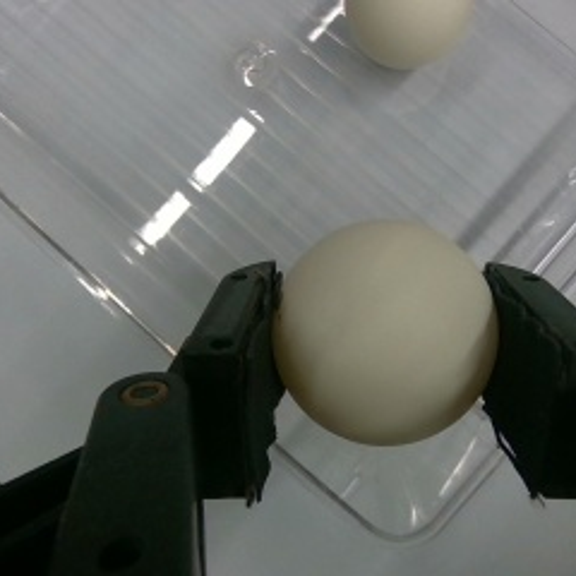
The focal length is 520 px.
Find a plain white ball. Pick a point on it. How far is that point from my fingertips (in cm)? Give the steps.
Where the fingertips would meet: pixel (375, 322), depth ≈ 11.4 cm
Plain white ball: pixel (406, 30), depth ≈ 15.0 cm
Forward = object depth - fingertip depth = 15.0 - 11.4 = 3.6 cm
Right of the fingertips ≈ 1.2 cm
Down from the fingertips ≈ -8.2 cm
Total distance = √(forward² + right² + down²) = √(3.6² + 1.2² + (-8.2)²) = 9.0 cm
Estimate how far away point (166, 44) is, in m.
0.19
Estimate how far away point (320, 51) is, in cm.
19.0
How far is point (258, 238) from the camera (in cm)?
19.0
